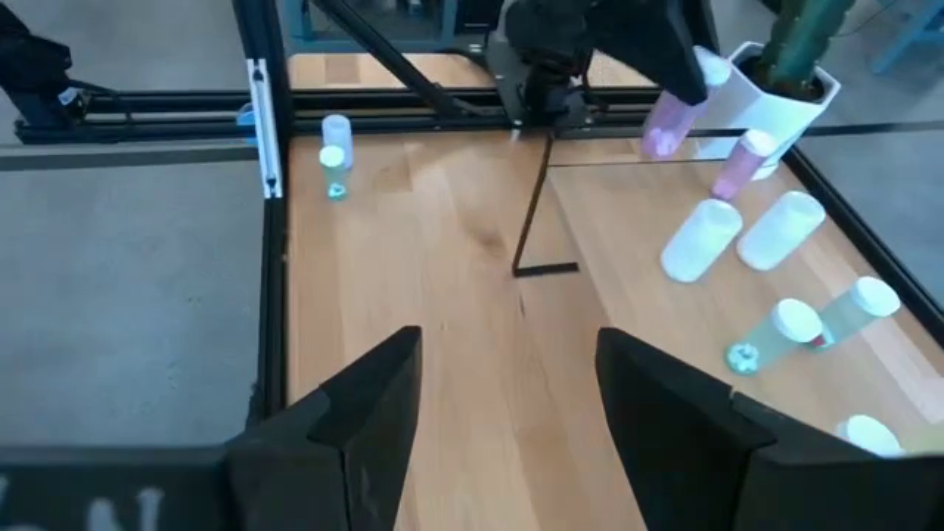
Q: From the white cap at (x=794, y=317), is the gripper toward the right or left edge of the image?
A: left
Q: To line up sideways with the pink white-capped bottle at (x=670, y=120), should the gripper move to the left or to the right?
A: right
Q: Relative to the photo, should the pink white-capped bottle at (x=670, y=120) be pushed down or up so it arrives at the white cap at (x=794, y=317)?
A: down
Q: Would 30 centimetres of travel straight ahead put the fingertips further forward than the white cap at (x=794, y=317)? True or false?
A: true
